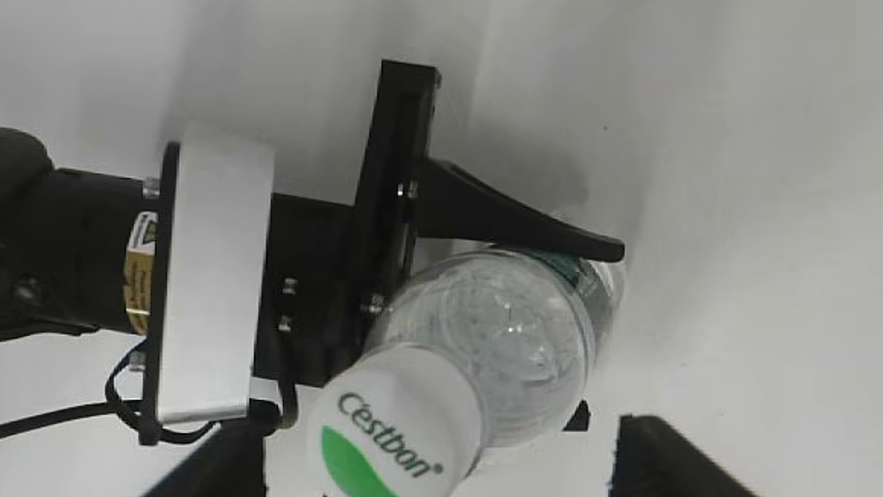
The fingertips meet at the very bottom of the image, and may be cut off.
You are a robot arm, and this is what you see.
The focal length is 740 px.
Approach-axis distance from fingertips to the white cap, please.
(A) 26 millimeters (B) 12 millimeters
A
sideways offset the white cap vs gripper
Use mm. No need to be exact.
9 millimeters left
